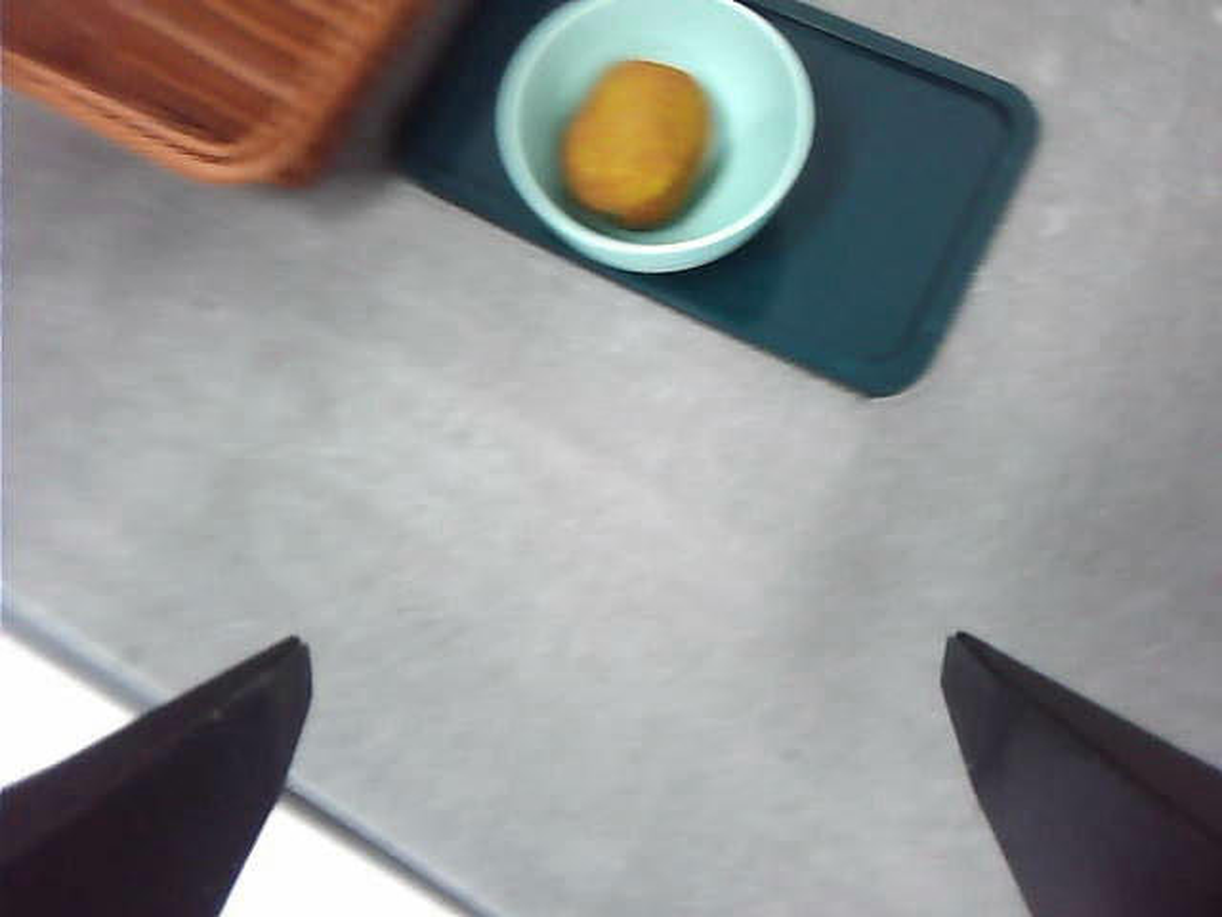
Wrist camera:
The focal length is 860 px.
**Question:** Does the brownish-orange fruit located at [636, 142] stretch wider than 9 centimeters?
**Answer:** No

**Question:** If you measured straight from the brownish-orange fruit located at [636, 142] to the grey desk located at [573, 537] with a ruler, what would you get? Answer in cm.
**Answer:** Measured point to point, the brownish-orange fruit located at [636, 142] and the grey desk located at [573, 537] are 16.5 centimeters apart.

**Question:** How much distance separates the camera from the mint-green bowl located at [766, 94]? Answer in cm.
**Answer:** The camera depth at the mint-green bowl located at [766, 94] is 36.1 centimeters.

**Question:** Calculate the distance from the brown wicker basket located at [210, 79] to the mint-green bowl located at [766, 94]. Answer in cm.
**Answer:** distance from the brown wicker basket located at [210, 79] to the mint-green bowl located at [766, 94] is roughly 26.8 centimeters

**Question:** Is the brownish-orange fruit located at [636, 142] or the brown wicker basket located at [210, 79] the nearer one?
**Answer:** Between the brown wicker basket located at [210, 79] and the brownish-orange fruit located at [636, 142], the nearer to the camera turns out to be the brownish-orange fruit.

**Question:** How far does the plate located at [898, 247] lie from the point of view of this shot? Answer in cm.
**Answer:** The depth of the plate located at [898, 247] is 38.2 centimeters.

